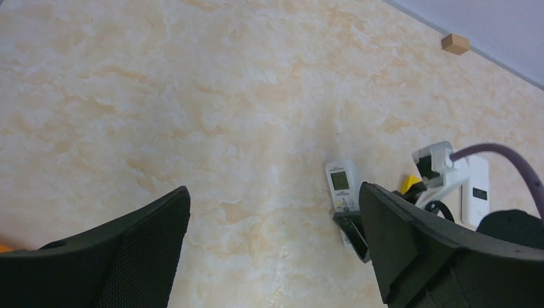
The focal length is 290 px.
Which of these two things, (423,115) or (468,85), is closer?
(423,115)

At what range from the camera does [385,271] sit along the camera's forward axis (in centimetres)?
11.5

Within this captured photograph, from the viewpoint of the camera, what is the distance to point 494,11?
55.4 centimetres

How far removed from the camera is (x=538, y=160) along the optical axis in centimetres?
62.5

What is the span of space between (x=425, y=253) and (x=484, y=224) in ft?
0.61

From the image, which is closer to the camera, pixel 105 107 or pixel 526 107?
pixel 105 107

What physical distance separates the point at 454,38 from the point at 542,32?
0.611 ft

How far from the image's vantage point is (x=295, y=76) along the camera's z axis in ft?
1.48

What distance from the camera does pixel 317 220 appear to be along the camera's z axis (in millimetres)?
414

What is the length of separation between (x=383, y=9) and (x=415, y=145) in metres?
0.27

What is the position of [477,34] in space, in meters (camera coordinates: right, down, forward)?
(0.447, -0.260, 0.610)

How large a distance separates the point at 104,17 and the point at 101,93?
10.4cm

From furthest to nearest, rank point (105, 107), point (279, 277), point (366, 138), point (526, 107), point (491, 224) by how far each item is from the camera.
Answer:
point (526, 107), point (366, 138), point (279, 277), point (105, 107), point (491, 224)

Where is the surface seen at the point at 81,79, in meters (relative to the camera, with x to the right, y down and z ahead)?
(-0.228, -0.089, 0.347)

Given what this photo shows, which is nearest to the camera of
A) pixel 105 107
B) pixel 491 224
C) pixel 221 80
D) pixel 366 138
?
pixel 491 224

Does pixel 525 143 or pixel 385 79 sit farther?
pixel 525 143

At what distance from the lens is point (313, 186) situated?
42.3cm

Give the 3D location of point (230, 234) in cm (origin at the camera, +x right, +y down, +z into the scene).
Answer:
(-5.3, 10.3, 36.9)

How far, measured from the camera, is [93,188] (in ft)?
1.08

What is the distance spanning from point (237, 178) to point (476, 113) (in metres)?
0.52

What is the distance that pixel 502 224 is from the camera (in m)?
0.22

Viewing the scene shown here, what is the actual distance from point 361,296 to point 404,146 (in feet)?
0.84

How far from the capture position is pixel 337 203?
410mm
